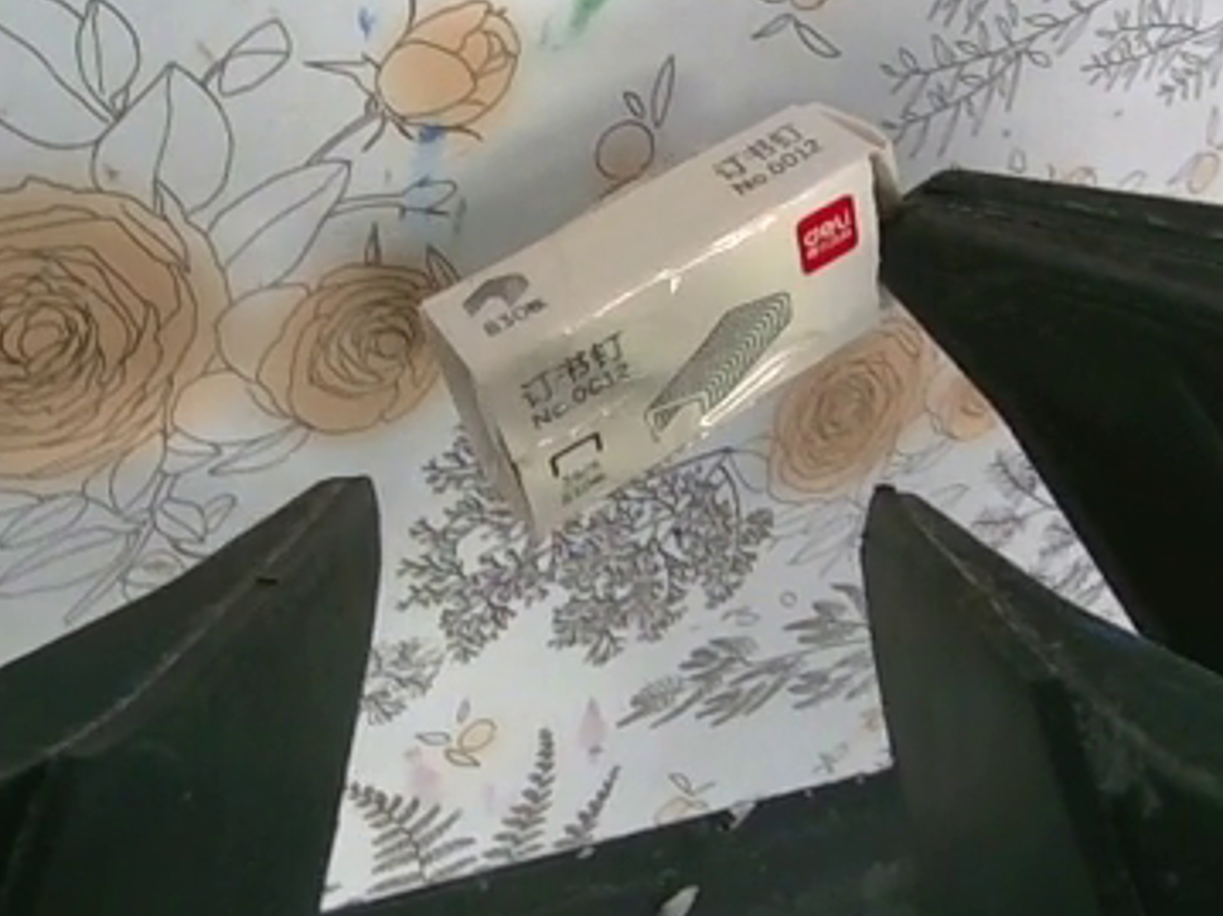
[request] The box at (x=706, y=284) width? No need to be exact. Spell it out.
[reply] Three centimetres
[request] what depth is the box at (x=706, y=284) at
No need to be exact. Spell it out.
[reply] Sixteen centimetres
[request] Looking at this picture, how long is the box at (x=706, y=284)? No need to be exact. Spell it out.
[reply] Six centimetres
